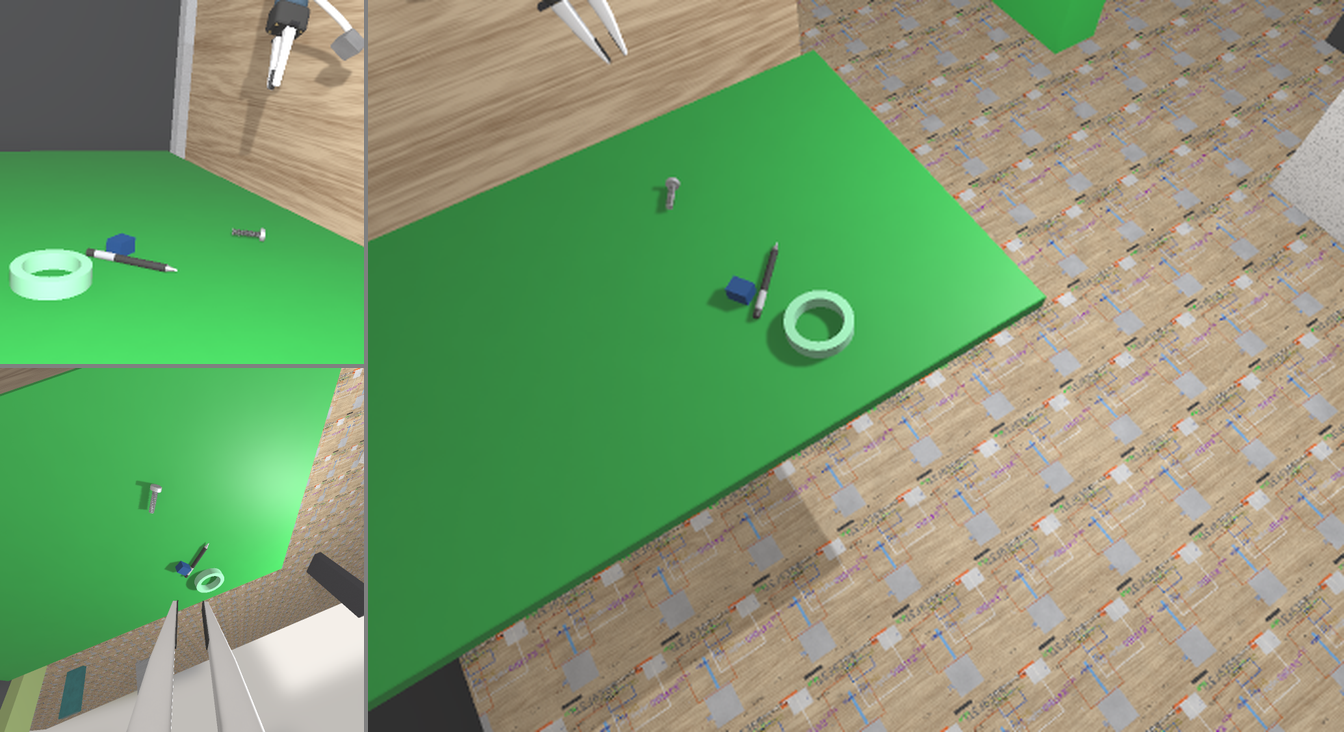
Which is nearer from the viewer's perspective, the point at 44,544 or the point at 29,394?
the point at 29,394

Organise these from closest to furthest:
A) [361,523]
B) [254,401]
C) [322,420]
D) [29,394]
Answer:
[29,394]
[254,401]
[322,420]
[361,523]

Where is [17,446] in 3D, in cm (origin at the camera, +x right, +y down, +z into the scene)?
(-24.1, -15.2, 24.0)

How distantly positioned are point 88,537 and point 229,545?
1.273ft

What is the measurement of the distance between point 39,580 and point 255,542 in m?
0.614

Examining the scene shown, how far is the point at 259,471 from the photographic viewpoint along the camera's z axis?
14.85 inches

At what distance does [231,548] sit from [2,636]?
2.426 feet

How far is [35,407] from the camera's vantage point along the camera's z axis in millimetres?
221

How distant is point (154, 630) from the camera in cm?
223.8

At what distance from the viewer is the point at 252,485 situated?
1.304ft

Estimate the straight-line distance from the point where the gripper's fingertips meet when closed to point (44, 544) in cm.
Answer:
36.4

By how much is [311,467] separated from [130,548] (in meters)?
0.498

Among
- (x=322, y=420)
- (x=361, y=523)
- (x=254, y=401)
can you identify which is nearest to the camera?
(x=254, y=401)

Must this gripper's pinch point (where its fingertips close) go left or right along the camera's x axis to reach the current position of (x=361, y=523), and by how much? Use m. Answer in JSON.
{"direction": "right", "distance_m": 2.163}

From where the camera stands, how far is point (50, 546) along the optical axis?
35.2 cm

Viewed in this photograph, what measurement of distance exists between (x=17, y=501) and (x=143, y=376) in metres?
0.287

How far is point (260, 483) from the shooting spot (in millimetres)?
399

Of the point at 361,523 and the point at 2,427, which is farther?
the point at 361,523

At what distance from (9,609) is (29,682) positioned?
898mm

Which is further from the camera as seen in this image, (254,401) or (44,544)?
(44,544)

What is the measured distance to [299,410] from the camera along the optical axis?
1.044 ft

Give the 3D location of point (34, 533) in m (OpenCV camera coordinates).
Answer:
(-0.292, -0.033, 0.325)

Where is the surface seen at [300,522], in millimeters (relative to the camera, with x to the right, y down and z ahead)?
(1192, -271, 1645)

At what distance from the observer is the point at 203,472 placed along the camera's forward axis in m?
0.342

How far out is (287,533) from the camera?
56.1 cm

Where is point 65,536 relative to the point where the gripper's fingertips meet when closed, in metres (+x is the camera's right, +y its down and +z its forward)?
(-0.254, -0.076, 0.203)
